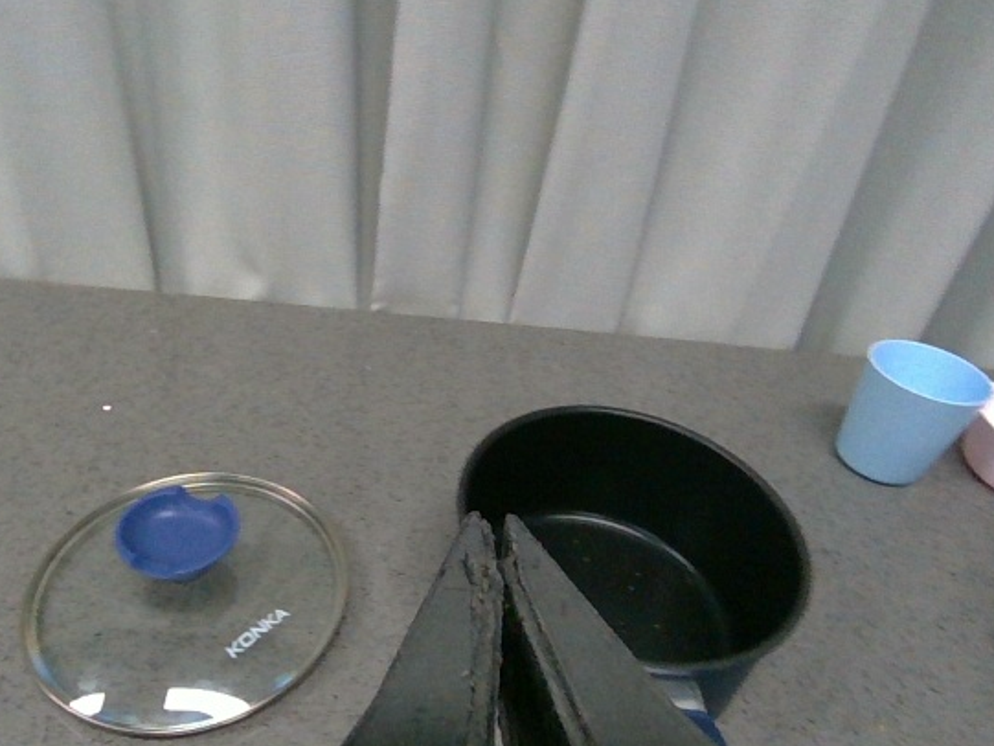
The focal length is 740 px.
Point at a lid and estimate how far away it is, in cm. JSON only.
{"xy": [188, 599], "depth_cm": 39.9}
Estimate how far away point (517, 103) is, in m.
0.564
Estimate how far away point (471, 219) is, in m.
0.615
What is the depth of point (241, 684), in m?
0.360
